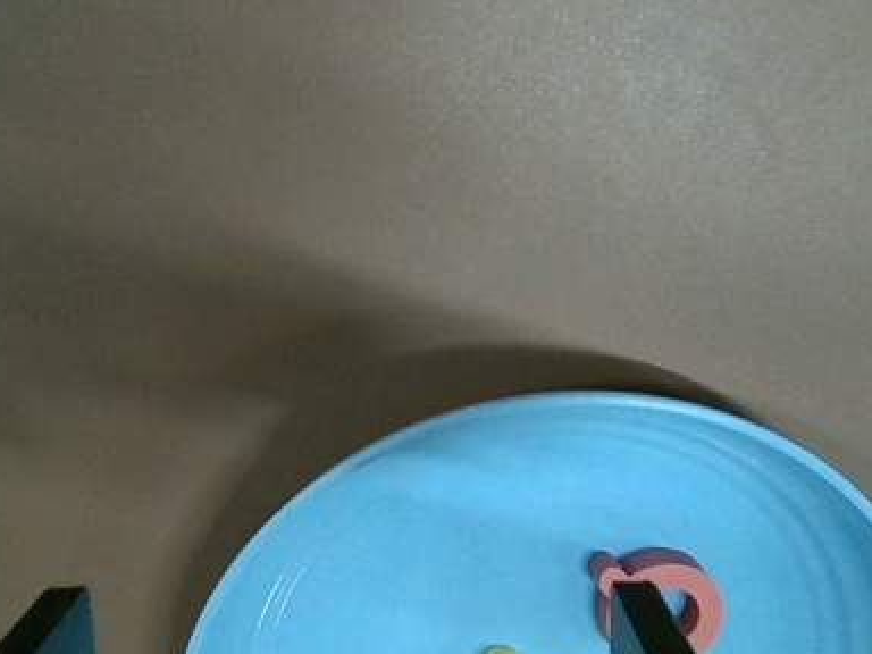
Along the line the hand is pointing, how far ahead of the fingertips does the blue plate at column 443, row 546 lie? 63 millimetres more.
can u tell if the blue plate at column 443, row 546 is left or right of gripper Pretty sure it's right.
